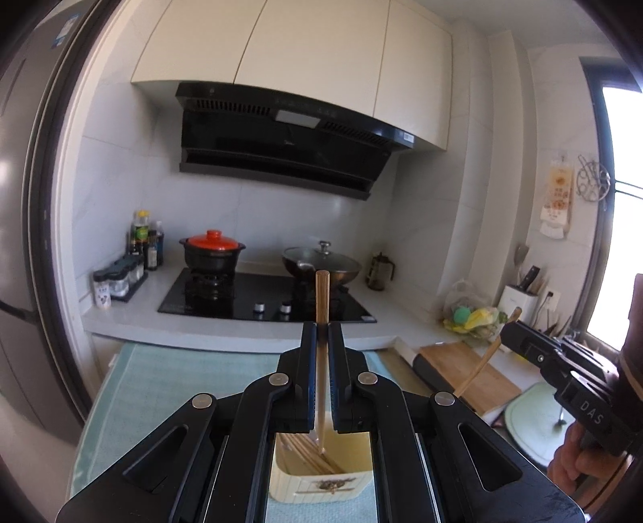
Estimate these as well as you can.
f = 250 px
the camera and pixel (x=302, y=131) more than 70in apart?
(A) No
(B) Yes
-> (A)
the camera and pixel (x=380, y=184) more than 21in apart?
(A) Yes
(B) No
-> (A)
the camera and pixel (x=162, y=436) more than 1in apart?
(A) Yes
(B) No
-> (A)
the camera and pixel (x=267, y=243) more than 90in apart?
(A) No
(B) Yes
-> (A)
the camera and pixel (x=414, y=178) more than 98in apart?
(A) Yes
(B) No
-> (B)
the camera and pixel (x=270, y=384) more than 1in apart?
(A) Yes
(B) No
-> (A)
